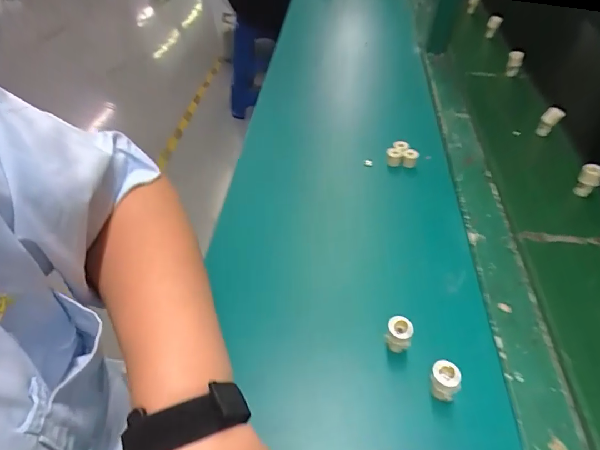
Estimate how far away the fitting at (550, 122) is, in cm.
61.0
